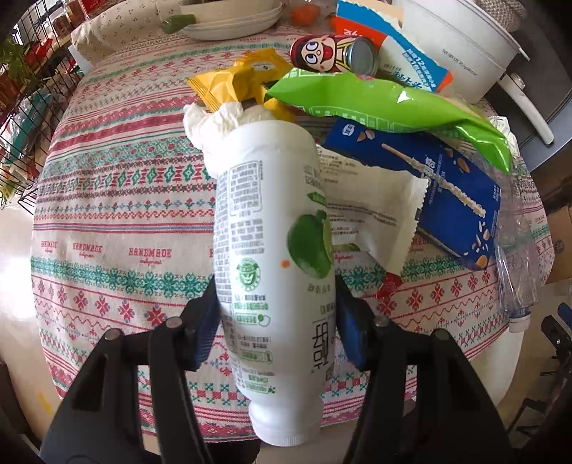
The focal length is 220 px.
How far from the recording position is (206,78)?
0.453 ft

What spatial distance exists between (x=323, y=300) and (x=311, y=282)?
11 millimetres

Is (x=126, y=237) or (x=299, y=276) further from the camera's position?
(x=126, y=237)

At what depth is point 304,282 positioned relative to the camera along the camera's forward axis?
0.082 meters

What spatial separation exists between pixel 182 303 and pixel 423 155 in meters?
0.206

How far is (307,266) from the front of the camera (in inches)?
3.30

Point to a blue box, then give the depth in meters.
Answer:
[454,200], 0.127 meters

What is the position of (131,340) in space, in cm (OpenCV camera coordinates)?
(-5.7, 4.5, 6.3)

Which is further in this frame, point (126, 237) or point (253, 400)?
point (126, 237)

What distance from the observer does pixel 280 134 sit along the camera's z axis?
0.093 meters

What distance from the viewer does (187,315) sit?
79 mm

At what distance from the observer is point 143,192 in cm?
15.5

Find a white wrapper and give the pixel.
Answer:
(372,211)

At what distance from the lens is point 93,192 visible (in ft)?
0.501

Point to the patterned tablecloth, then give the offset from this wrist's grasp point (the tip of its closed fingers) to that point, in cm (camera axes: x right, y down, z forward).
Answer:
(118, 200), offset (-13.6, -5.7, 2.1)

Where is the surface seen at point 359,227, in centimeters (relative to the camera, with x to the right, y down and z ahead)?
(5.2, 0.1, 13.4)

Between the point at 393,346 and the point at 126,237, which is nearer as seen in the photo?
the point at 393,346

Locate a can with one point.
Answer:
(333, 54)

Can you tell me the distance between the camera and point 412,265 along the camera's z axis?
0.142 metres

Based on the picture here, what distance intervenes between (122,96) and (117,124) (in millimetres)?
61

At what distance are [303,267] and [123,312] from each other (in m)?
0.139

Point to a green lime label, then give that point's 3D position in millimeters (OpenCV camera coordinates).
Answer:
(310, 247), at (13, 8, 86)

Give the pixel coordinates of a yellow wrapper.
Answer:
[240,79]
